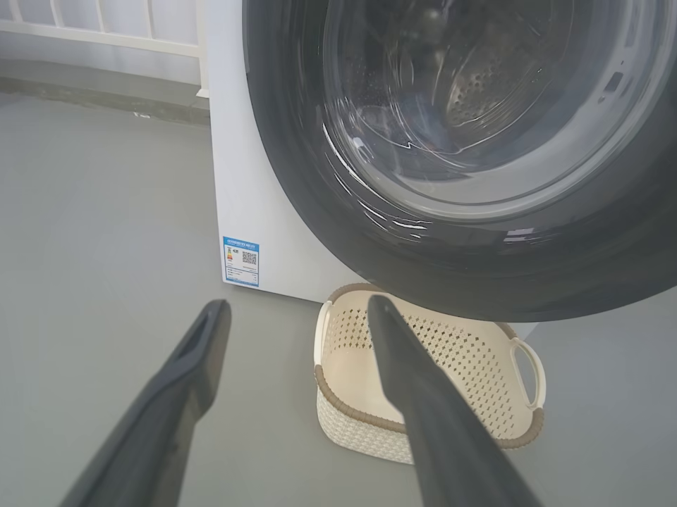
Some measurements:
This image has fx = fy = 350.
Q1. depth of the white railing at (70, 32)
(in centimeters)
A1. 112.7 cm

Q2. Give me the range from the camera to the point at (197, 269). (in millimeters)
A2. 682 mm

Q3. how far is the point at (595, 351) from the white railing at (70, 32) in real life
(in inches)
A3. 71.8 in

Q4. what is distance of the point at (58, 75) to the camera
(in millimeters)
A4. 1187 mm

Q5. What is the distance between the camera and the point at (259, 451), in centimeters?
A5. 45.3 cm

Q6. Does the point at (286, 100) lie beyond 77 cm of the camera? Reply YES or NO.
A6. NO

